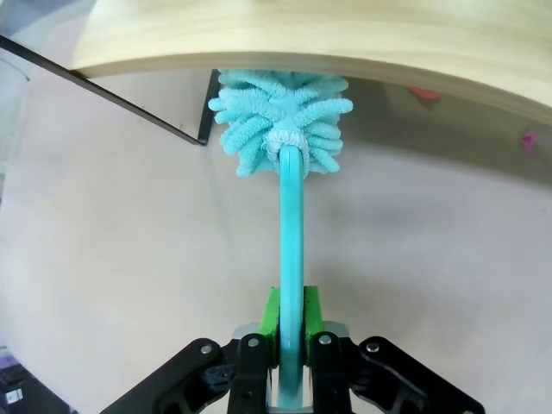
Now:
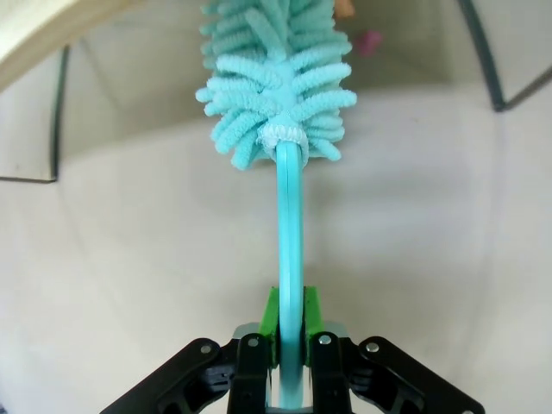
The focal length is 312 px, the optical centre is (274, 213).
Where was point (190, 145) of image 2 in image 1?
[384, 167]
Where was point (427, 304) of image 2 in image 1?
[514, 345]
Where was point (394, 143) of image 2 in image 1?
[530, 223]
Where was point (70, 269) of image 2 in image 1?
[193, 239]
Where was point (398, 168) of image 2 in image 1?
[528, 242]
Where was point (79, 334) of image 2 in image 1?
[177, 307]
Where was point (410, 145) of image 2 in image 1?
[539, 228]
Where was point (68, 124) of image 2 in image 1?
hidden
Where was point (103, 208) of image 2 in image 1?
[265, 191]
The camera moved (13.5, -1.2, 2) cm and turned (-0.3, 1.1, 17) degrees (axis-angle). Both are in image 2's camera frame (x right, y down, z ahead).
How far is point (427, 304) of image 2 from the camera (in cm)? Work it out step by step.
Same point in image 1: (514, 345)
Lens distortion: too large to triangulate
Estimated depth ≈ 19.0 cm
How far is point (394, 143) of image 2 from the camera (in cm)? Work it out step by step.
Same point in image 1: (530, 223)
Lens distortion: too large to triangulate
Estimated depth ≈ 19.3 cm
